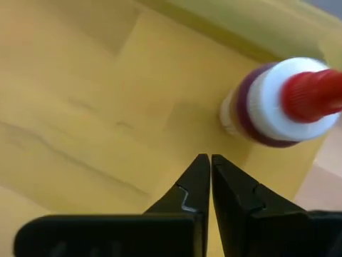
**Does pixel <183, 36> appear closer to the camera than pixel <278, 73> in this picture?**
nope

**camera to the red-capped food coloring bottle at <289, 101> distance pls
Report lengths in millimeters.**
72

**Checking: how far is pixel <289, 111> from my camera right now (millimeters)?**
73

**Estimate the true distance between pixel <3, 133> and the red-capped food coloring bottle at <289, 101>. Report lengths in millimeters.**
202

**farther from camera: pixel <3, 133> or pixel <298, 178>?**
pixel <3, 133>

**how far between pixel <183, 36> and pixel <298, 178>
Report lengths in millimeters.**
134

